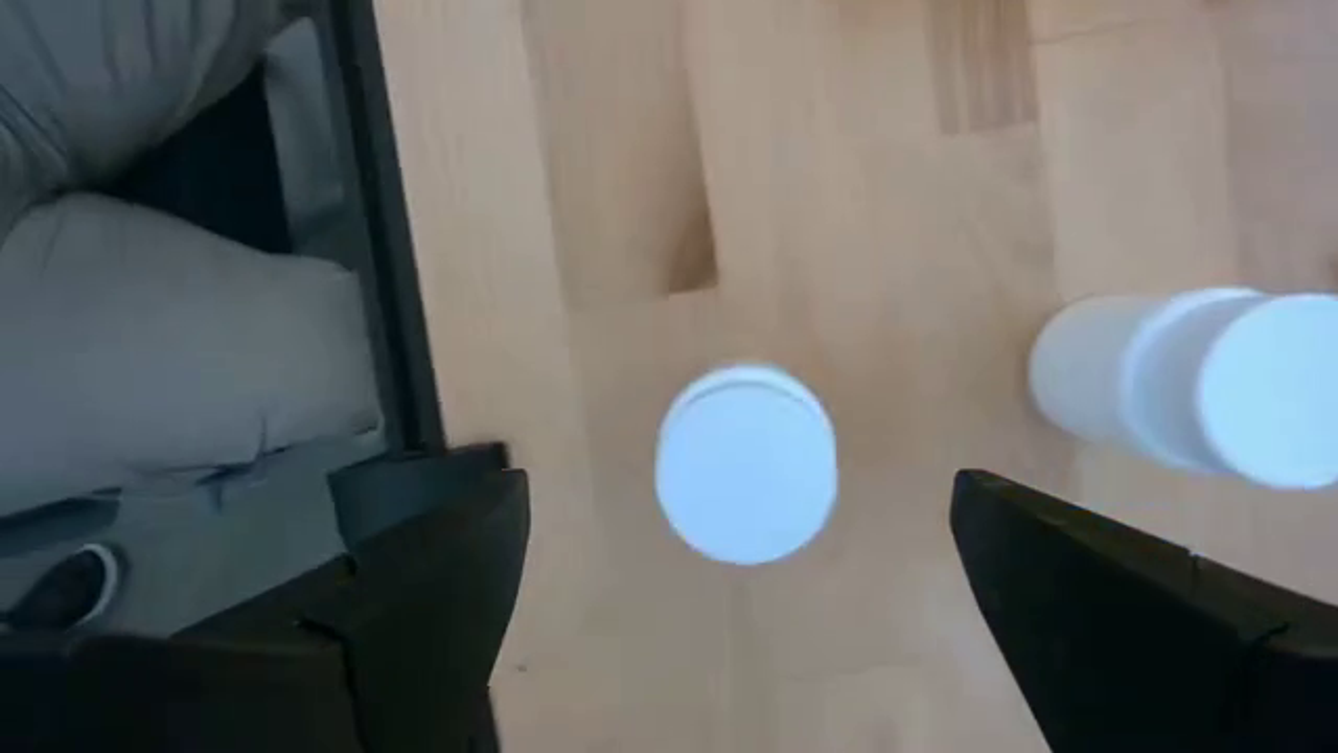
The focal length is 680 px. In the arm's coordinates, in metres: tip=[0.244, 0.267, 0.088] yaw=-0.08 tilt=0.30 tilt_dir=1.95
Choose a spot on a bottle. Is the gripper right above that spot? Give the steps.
Bottle: at (747, 465)
Where the gripper would land: (743, 467)
Gap right in the image ~ 0.001 m
Gap up in the image ~ 0.000 m
Image right, in the arm's axes = (cos(yaw), sin(yaw)) = (cos(-0.08), sin(-0.08)) = (0.997, -0.080)
Image up, in the arm's axes = (-sin(yaw), cos(yaw)) = (0.080, 0.997)
Move = gap right * image right + gap up * image up = 0.001 * (0.997, -0.080) + 0.000 * (0.080, 0.997) = (0.001, 0.000) m
New position = tip + move = (0.244, 0.267) + (0.001, 0.000) = (0.245, 0.267) m
Distance to move = sqrt(0.001**2 + 0.000**2) = 0.001 m
Lined up (within 0.02 m)? 0.001 < 0.02, so yes
